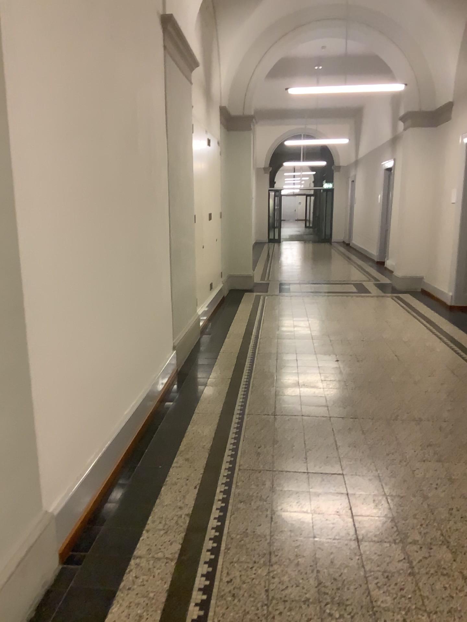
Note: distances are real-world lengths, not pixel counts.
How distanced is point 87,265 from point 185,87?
9.56 ft

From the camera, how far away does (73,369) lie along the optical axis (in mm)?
2422

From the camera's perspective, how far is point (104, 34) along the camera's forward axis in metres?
2.78

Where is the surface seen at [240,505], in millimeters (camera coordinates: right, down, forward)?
(42, 1030, 2635)

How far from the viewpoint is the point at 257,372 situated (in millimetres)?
4691

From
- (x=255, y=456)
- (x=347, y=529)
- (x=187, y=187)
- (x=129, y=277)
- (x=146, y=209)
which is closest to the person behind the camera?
(x=347, y=529)

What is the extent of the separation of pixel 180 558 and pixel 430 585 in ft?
3.41

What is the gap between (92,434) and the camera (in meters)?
2.72

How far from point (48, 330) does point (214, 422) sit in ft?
5.88

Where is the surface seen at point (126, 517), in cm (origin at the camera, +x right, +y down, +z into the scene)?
(-52, 105, 253)

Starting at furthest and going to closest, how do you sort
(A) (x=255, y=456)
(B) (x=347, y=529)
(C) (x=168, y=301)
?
(C) (x=168, y=301) → (A) (x=255, y=456) → (B) (x=347, y=529)

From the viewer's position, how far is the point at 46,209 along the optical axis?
2.11 meters

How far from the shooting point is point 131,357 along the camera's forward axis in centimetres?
350

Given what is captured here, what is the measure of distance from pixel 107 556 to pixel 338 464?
142 centimetres

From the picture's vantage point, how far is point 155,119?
12.5ft

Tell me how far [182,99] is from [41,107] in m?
2.92

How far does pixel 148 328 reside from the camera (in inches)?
155

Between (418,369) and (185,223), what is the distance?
2.56 meters

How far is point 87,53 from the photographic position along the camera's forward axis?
2539mm

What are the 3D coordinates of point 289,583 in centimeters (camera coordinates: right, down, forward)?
(23, 113, 209)

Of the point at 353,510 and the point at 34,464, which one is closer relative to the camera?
the point at 34,464

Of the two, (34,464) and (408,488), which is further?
(408,488)

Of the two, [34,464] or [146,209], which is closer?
[34,464]
